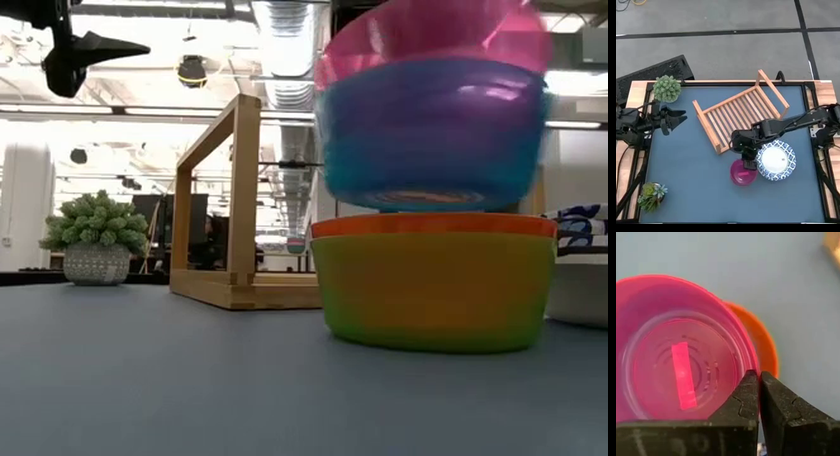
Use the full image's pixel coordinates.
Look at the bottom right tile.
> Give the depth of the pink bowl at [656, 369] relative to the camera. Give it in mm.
143 millimeters
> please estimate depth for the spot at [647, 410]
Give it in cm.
14.3 centimeters
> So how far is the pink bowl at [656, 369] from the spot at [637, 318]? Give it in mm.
37 millimeters
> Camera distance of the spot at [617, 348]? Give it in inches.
5.5 inches
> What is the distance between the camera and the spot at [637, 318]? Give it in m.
0.134 meters
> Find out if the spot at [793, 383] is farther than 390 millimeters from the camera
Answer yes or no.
no
